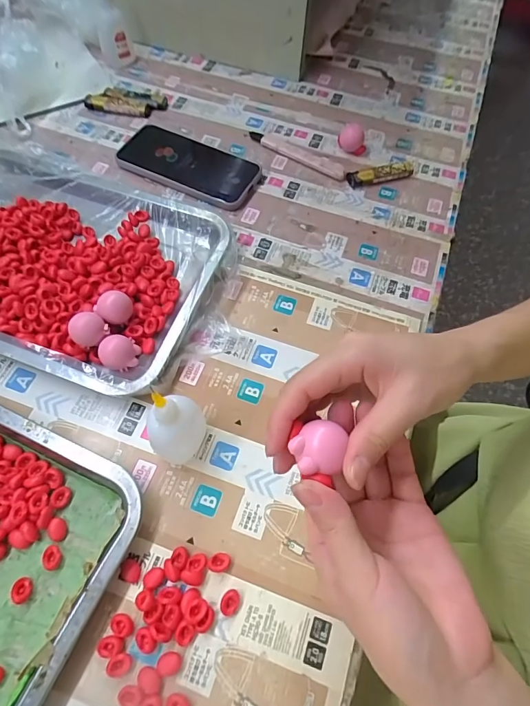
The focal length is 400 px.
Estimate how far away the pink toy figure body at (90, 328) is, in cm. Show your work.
Opposite edges: (67, 330), (107, 330)
True size parallel to the image plane ≈ 3.4 cm
Size in pixels = 107 - 67 = 40 px
Distance = focal length * true size / size in pixels = 400 * 3.4 / 40 = 34.0 cm
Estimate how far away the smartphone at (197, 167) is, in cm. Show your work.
Opposite edges: (126, 142), (251, 190)
True size parallel to the image plane ≈ 15.6 cm
Size in pixels = sqrt((251 - 126)^2 + (190 - 142)^2) = 134 px
Distance = focal length * true size / size in pixels = 400 * 15.6 / 134 = 46.6 cm
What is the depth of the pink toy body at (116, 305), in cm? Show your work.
Opposite edges: (93, 308), (133, 308)
True size parallel to the image plane ≈ 3.5 cm
Size in pixels = 133 - 93 = 40 px
Distance = focal length * true size / size in pixels = 400 * 3.5 / 40 = 35.0 cm
